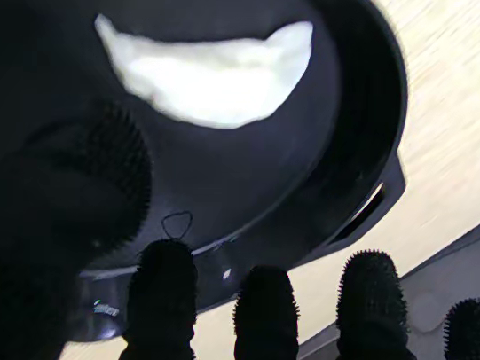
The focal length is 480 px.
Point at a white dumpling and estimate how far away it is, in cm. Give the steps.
Location: (216, 84)
Endpoints: (116, 70), (301, 76)
Span in pixels = √((301 − 116)² + (76 − 70)²) = 185 px
True span ≈ 7.7 cm
Distance from the camera = focal length × true span ÷ span in pixels = 480 × 7.7 ÷ 185 = 20.0 cm
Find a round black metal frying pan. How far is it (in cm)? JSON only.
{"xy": [279, 186], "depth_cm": 28.0}
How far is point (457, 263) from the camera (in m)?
0.443
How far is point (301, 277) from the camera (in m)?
0.413
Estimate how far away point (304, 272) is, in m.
0.410
